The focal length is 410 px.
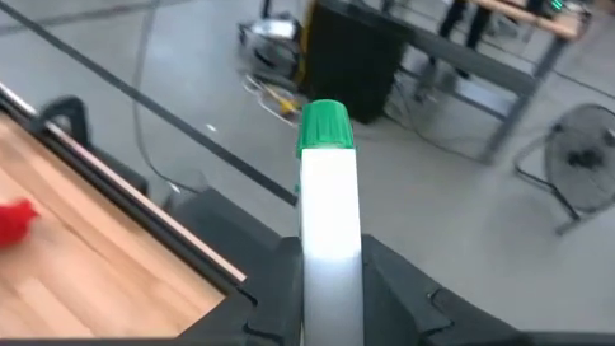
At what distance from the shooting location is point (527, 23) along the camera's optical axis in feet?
6.952

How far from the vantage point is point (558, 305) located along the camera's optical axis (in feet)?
5.937

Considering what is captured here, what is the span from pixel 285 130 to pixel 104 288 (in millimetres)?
1986

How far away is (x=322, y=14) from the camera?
2345 millimetres

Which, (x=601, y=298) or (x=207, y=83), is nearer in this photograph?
(x=601, y=298)

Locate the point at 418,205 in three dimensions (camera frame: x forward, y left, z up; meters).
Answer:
(2.138, -0.570, -0.168)

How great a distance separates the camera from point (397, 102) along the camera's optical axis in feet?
9.716

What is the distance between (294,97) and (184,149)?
886mm

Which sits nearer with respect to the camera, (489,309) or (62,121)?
(62,121)

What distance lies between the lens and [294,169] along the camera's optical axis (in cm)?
214.3

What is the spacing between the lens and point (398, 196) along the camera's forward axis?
84.89 inches

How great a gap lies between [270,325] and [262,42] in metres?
3.203

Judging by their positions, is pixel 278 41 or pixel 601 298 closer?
pixel 601 298

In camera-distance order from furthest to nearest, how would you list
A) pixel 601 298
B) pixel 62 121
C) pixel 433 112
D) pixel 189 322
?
pixel 433 112, pixel 601 298, pixel 62 121, pixel 189 322

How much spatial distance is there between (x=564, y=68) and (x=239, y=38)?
3.329 m

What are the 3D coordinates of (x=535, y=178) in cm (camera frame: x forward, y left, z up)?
(256.7, -139.6, -3.7)

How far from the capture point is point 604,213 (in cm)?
246.4

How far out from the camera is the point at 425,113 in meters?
2.926

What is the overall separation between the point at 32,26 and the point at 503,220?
10.493 feet

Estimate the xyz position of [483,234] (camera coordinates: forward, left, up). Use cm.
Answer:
(207.5, -87.6, -30.9)

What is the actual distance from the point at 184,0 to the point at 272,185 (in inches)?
96.29

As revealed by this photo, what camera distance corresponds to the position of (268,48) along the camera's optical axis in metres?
3.073

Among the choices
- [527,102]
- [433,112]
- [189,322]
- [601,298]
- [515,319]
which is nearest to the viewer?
[189,322]
